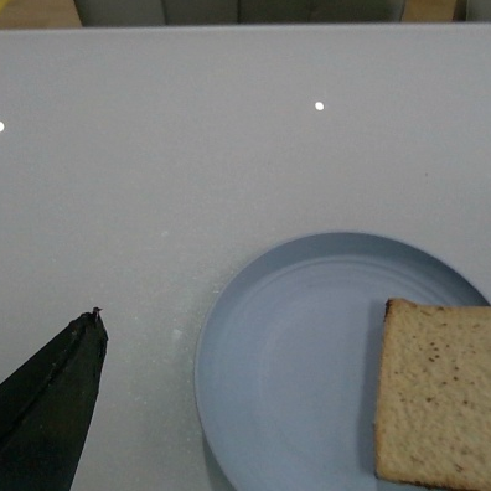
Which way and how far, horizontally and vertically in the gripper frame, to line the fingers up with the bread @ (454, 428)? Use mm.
Shift 101 millimeters right and 166 millimeters down.
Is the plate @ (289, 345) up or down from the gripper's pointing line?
It's down.
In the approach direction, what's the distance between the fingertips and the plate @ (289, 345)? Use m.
Looks like 0.158 meters.
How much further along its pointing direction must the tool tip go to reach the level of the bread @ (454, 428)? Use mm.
88 millimeters more.
